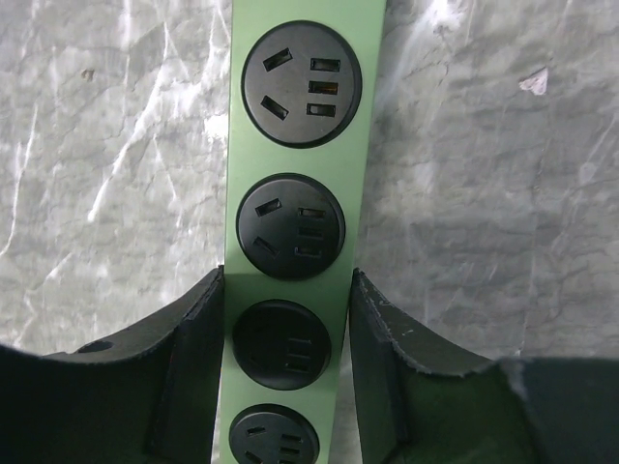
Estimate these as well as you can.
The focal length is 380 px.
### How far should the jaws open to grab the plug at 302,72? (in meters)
0.035

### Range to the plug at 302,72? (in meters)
0.109

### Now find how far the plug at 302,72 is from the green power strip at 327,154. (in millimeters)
25

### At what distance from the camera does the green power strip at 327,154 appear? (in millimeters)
116

